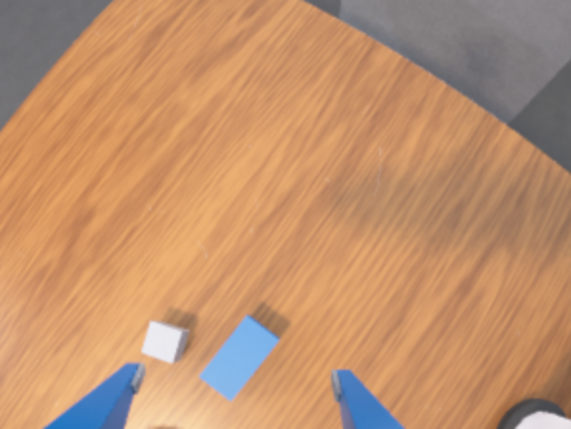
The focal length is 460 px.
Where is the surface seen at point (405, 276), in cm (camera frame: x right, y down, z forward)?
(12.3, 6.4, 45.6)

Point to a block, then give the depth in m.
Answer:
[240,357], 0.409 m

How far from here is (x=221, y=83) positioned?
1.666ft

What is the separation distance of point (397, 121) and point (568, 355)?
33.1 cm

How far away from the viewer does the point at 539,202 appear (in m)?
0.471

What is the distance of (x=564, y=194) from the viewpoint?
0.472 meters

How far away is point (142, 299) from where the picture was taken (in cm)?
45.4

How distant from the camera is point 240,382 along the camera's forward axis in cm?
40.4

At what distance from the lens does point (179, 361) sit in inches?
17.10

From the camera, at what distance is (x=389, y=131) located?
491 mm

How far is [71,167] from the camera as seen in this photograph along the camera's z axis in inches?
19.23

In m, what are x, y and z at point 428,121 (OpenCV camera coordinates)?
(0.162, -0.104, 0.494)
